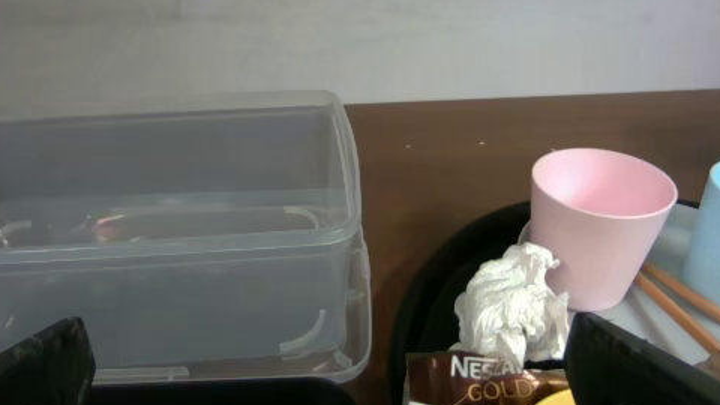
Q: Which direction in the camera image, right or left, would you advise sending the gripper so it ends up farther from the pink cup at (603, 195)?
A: left
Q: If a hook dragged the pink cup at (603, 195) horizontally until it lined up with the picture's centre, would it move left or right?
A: left
